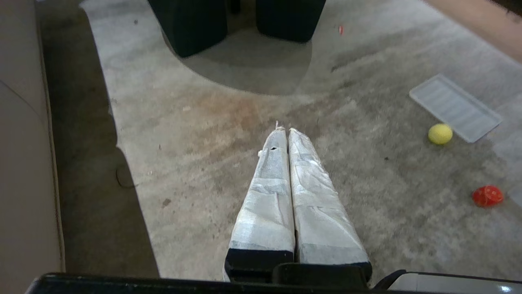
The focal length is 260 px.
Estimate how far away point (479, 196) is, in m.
0.725
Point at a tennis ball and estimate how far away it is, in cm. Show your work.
Location: (439, 133)
Endpoints: (440, 123), (440, 144)
Span in pixels = 144 - 123 = 21 px
Actual span ≈ 6.6 cm
Distance from the camera = focal length × actual span / span in pixels = 260 × 6.6 / 21 = 81.7 cm
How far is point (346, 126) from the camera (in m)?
0.883
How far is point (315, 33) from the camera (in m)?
1.149
